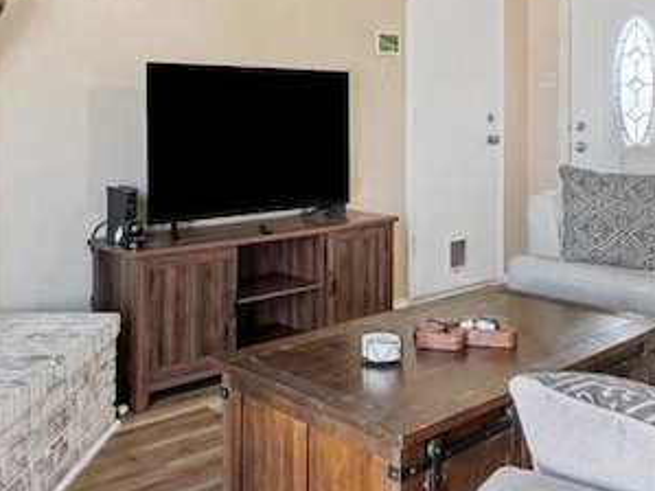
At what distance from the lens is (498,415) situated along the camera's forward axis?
1.99 meters

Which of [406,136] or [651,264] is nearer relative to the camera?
[651,264]

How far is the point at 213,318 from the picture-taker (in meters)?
3.27

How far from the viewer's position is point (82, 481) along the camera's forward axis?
2.62 metres

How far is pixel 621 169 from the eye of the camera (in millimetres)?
3999

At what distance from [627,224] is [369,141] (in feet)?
4.66

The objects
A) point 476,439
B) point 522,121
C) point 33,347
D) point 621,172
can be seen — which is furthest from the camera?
point 522,121

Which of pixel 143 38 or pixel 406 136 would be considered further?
pixel 406 136

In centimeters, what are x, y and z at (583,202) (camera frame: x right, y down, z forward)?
(114, -19, 362)

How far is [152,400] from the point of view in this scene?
323 centimetres

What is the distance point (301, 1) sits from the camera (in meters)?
3.94

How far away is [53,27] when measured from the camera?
10.2 feet

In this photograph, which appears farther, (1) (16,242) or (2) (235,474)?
(1) (16,242)

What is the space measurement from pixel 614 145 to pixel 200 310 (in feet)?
9.87

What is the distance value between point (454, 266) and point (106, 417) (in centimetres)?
253

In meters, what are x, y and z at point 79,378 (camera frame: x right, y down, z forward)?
(-0.78, 0.41, 2.69)

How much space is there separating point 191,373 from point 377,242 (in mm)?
1101

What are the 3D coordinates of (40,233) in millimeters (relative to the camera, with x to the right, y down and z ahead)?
(-1098, -54, 3182)

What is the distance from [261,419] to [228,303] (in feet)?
4.06

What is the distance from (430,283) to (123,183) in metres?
2.03

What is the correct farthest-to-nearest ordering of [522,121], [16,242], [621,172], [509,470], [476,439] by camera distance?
[522,121], [621,172], [16,242], [476,439], [509,470]

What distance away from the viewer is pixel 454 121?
4.77 meters

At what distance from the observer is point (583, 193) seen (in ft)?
11.9
